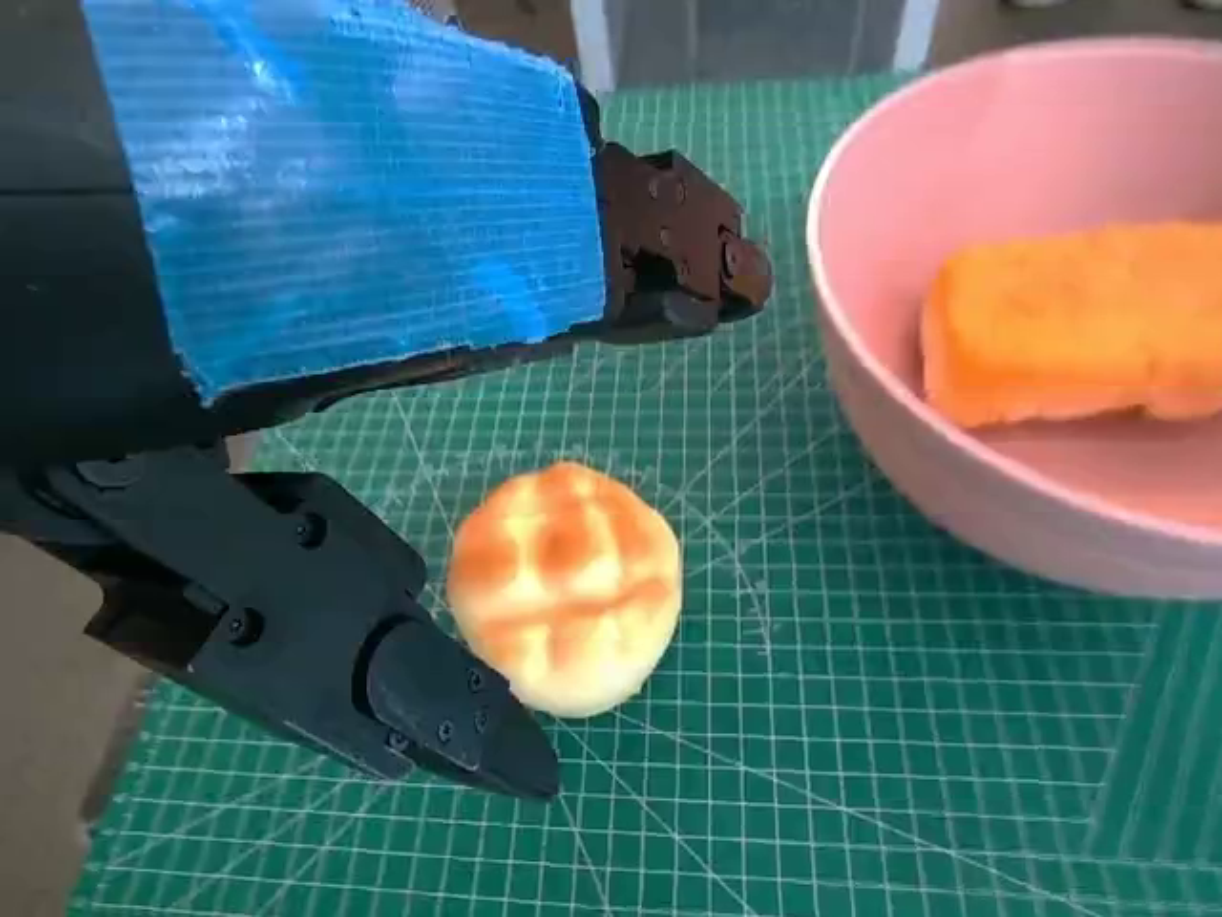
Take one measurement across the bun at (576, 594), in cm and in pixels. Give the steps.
Actual size: about 7.5 cm
Endpoints: (483, 500), (651, 669)
Size in pixels = sqrt((651 - 483)^2 + (669 - 500)^2) = 238 px
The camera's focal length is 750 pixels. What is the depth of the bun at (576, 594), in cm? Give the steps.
Depth = focal length * actual size / size in pixels = 750 * 7.5 / 238 = 23.6 cm
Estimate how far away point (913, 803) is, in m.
0.214
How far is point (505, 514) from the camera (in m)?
0.233
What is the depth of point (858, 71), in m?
1.451
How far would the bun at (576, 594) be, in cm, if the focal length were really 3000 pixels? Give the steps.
Depth = focal length * actual size / size in pixels = 3000 * 7.5 / 238 = 94.5 cm
